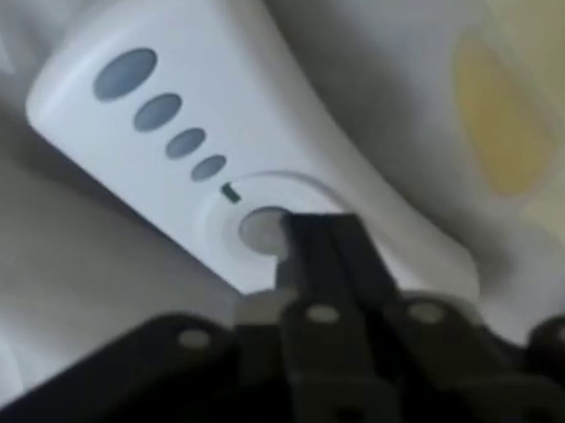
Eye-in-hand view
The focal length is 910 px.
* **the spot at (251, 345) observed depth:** 0.129 meters
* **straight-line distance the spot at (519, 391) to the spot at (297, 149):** 0.113 meters
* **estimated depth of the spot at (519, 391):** 0.107 meters
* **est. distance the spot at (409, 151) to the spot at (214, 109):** 0.059 meters
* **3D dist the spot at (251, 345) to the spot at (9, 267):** 0.109 meters
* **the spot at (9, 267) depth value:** 0.218 meters
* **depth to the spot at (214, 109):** 0.206 meters
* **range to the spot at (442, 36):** 0.222 meters
